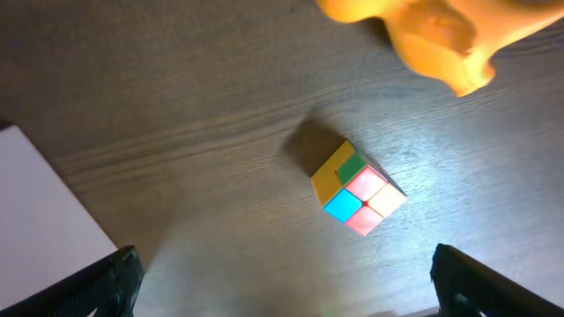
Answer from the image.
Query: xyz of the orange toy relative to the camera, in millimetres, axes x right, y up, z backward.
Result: (91, 66, -152)
